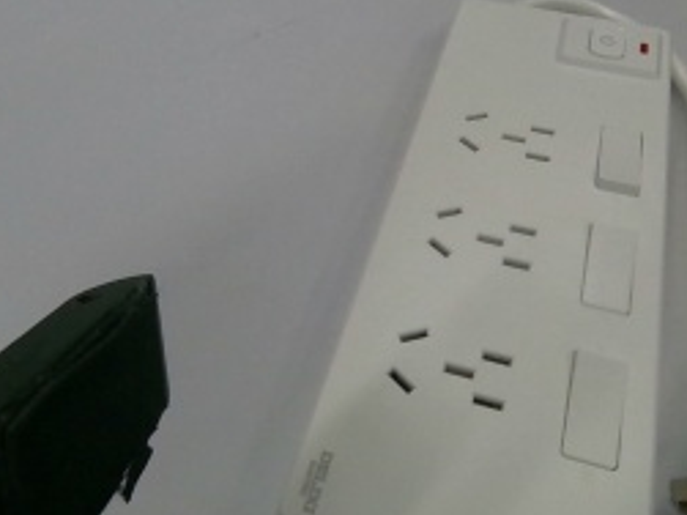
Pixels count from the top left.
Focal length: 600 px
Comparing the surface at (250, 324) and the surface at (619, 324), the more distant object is the surface at (250, 324).
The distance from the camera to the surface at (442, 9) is 281 mm.
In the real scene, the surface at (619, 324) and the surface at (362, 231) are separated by 91 mm, point to point.
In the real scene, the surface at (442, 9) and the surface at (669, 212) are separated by 143 mm, point to point.
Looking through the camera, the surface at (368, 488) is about 143 mm away.
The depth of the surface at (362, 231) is 214 mm.
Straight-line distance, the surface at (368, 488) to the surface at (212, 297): 89 mm.
